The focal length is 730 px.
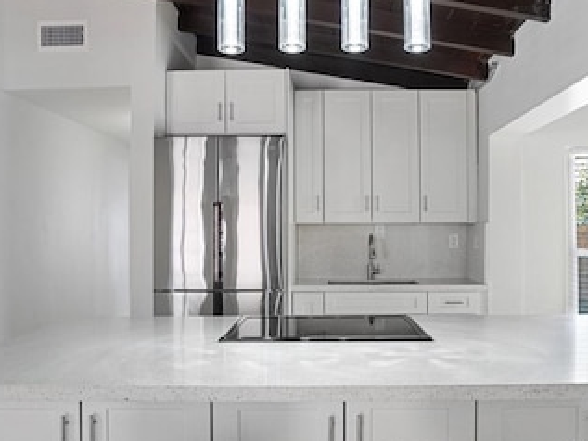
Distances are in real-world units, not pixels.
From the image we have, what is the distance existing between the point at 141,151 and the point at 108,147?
265cm

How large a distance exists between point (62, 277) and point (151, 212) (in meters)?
1.59

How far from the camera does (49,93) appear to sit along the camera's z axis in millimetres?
4942

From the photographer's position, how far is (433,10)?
159 inches

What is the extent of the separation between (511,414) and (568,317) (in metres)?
1.27

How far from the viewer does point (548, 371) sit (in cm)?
203

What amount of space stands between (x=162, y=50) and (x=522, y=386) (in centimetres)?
374

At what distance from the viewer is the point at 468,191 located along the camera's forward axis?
17.8ft

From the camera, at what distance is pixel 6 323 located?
16.2 ft

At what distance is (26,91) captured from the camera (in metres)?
4.87

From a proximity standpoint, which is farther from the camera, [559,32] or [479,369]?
[559,32]

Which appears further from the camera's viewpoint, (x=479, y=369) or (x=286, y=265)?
(x=286, y=265)

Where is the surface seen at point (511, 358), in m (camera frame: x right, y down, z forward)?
(0.66, 0.42, 2.22)

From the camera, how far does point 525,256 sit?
542cm

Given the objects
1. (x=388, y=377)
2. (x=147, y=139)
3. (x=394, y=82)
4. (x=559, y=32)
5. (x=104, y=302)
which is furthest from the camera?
(x=104, y=302)

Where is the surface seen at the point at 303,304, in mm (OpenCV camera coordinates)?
(68, 579, 5059)

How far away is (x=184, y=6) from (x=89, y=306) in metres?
2.86

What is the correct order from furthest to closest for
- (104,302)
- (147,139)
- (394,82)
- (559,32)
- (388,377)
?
(104,302) > (394,82) > (147,139) > (559,32) > (388,377)

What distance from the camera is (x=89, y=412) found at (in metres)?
2.10

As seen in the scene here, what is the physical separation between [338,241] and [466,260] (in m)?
1.03

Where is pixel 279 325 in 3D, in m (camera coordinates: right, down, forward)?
(-0.06, 0.42, 2.94)

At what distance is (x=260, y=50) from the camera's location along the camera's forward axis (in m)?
5.57

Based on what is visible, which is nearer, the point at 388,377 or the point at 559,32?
the point at 388,377
